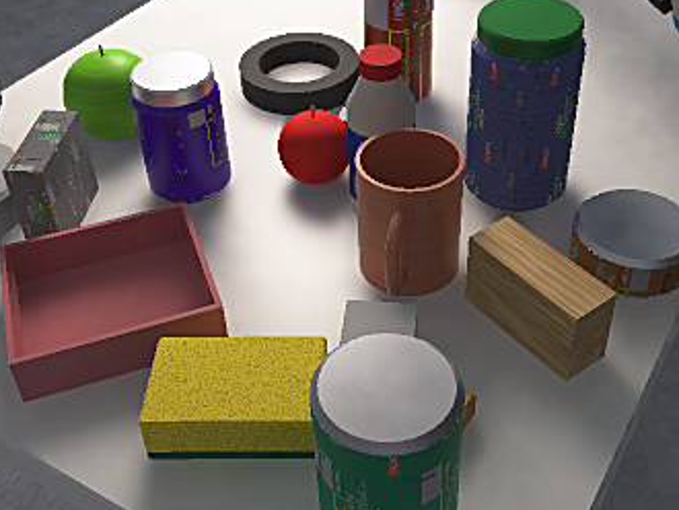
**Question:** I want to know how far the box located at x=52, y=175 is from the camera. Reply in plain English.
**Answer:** In this image, the depth of the box located at x=52, y=175 is roughly 0.651 m.

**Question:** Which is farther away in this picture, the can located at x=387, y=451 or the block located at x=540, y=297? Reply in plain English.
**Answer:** Between the can located at x=387, y=451 and the block located at x=540, y=297, the object deeper in the scene is the block.

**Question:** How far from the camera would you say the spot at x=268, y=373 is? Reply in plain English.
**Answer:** Measured from the camera, the spot at x=268, y=373 is 0.544 m away.

